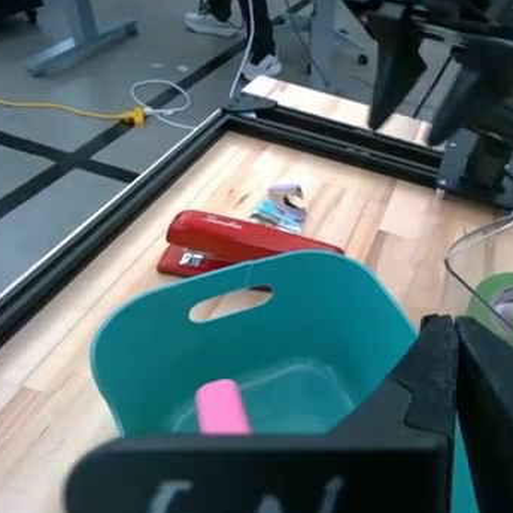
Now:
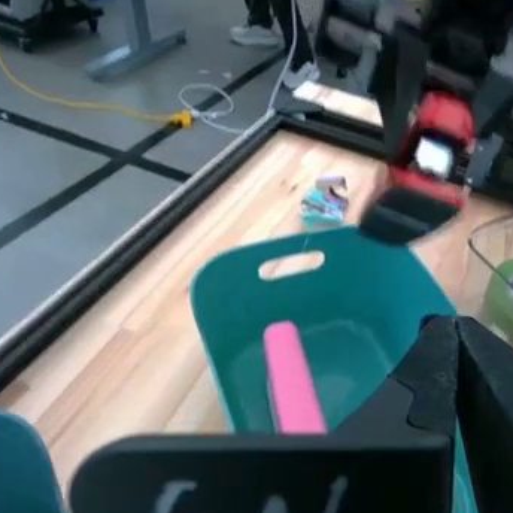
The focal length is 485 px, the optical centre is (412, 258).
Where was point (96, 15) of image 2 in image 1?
[34, 6]
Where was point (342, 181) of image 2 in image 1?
[297, 189]
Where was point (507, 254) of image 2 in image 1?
[488, 268]
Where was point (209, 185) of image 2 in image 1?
[147, 195]
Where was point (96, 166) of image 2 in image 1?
[37, 170]
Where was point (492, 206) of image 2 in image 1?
[468, 210]
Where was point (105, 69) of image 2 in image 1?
[46, 64]
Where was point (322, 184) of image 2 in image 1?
[276, 193]
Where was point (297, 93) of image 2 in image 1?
[247, 88]
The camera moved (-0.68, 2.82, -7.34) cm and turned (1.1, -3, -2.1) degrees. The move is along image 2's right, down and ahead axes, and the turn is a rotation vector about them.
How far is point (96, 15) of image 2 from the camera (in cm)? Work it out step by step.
Match in image 1: (34, 6)
Lens distortion: too large to triangulate
Depth by eye ≈ 279.0 cm
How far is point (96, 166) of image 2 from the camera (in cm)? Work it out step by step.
Match in image 1: (37, 170)
Lens distortion: too large to triangulate
Depth by eye ≈ 190.4 cm
